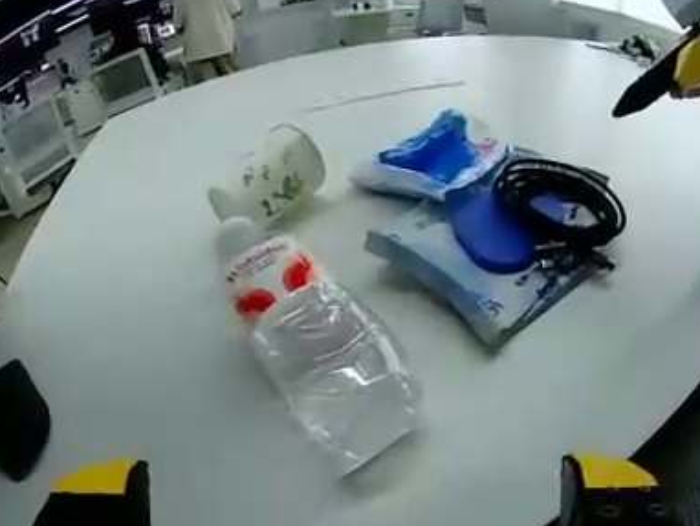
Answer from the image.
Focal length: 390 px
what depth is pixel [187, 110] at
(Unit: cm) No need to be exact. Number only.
72
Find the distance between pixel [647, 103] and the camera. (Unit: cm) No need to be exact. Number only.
25
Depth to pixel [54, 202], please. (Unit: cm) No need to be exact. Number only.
49
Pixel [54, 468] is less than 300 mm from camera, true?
Yes.
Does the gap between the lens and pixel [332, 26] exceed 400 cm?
No.
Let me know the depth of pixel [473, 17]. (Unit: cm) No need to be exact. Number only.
260
